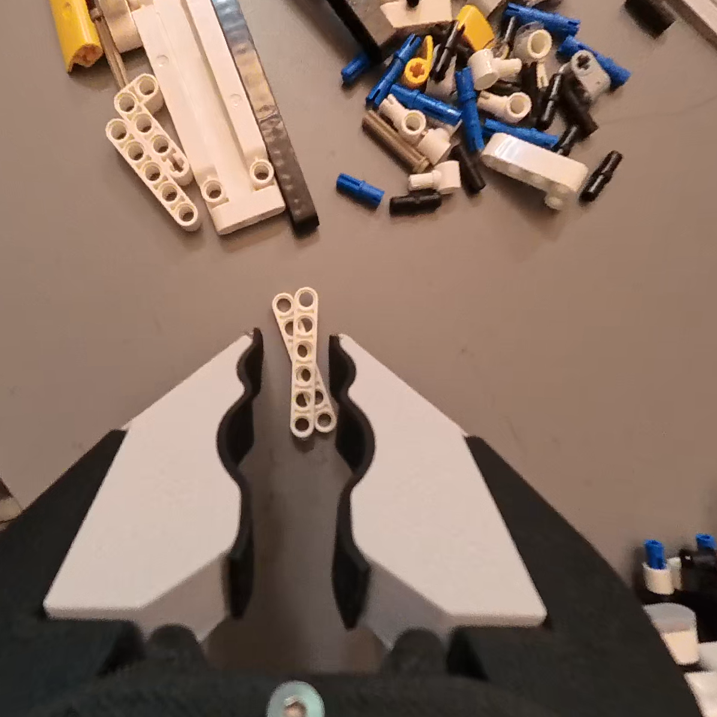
**Question:** How far off is point 393,492 from whoever took this picture? I need it in inches.
**Answer:** In this image, the depth of point 393,492 is roughly 3.2in.

**Question:** How far off is point 63,498 from whoever took this picture? I need it in inches.
**Answer:** In this image, the depth of point 63,498 is roughly 2.9in.

**Question:** How far off is point 365,459 from whoever took this picture? I need it in inches.
**Answer:** In this image, the depth of point 365,459 is roughly 3.8in.

**Question:** How far off is point 445,230 from whoever took this picture? I need it in inches.
**Answer:** In this image, the depth of point 445,230 is roughly 6.6in.

**Question:** How far off is point 93,130 from whoever took this picture? I need it in inches.
**Answer:** In this image, the depth of point 93,130 is roughly 5.9in.

**Question:** How far off is point 353,597 from whoever took this picture? I need it in inches.
**Answer:** In this image, the depth of point 353,597 is roughly 3.0in.

